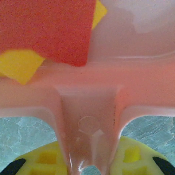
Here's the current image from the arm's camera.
Question: Camera distance of the paper scraps at (33,29) (inches)? Reply in plain English.
Answer: Looks like 2 inches.

Question: Calculate the distance from the pink plastic dustpan at (147,91) to the paper scraps at (33,29). Use inches. Reply in plain English.
Answer: My estimate is 2 inches.

Question: So is the pink plastic dustpan at (147,91) further from the camera than 1 inch, would you say? Write 1 for yes and 0 for no.
Answer: 1

Question: Find the distance between the spot at (102,137) and the camera. Use inches. Reply in plain English.
Answer: Close to 3 inches.

